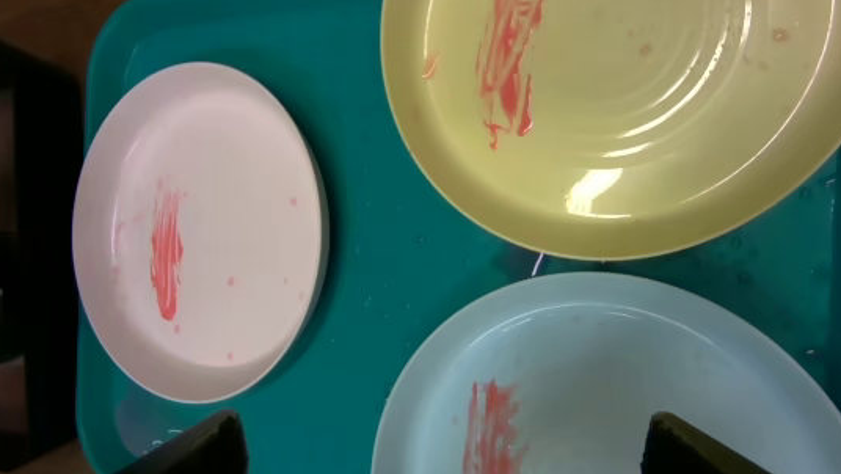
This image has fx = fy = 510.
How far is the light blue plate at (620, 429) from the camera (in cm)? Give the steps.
True span ≈ 16.7 cm
Edge pixels: (386, 404), (833, 404)
Span in pixels = 833 - 386 = 447 px
Depth = focal length * true span / span in pixels = 510 * 16.7 / 447 = 19.1 cm
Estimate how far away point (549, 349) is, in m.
0.218
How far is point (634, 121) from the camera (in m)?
0.204
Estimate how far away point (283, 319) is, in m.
0.273
